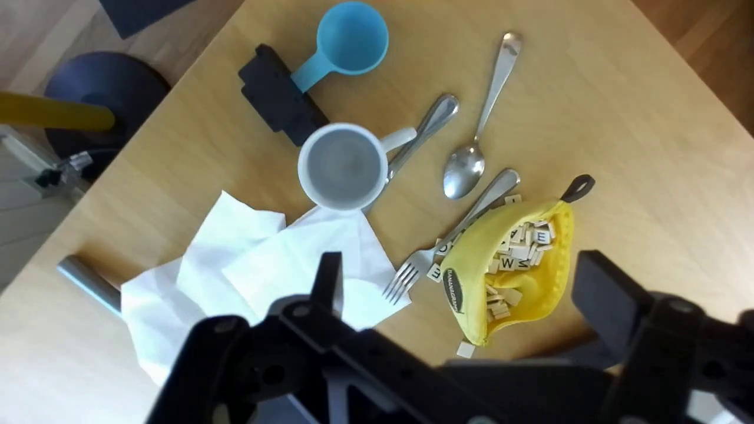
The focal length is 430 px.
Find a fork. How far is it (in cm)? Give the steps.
Location: (414, 268)
Edges: (384, 297), (514, 170)
Size in pixels = √((514 − 384)² + (297 − 170)²) = 182 px
True size ≈ 21.1 cm
Distance = focal length × true size / size in pixels = 430 × 21.1 / 182 = 49.9 cm
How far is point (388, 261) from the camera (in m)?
0.510
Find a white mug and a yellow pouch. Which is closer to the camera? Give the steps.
White mug: pixel (341, 156), depth ≈ 44.2 cm
Yellow pouch: pixel (540, 283), depth ≈ 50.0 cm
Compare the depths: 44.2 < 50.0
Closer to the camera: white mug
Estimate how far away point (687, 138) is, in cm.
50.4
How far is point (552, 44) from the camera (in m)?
0.481
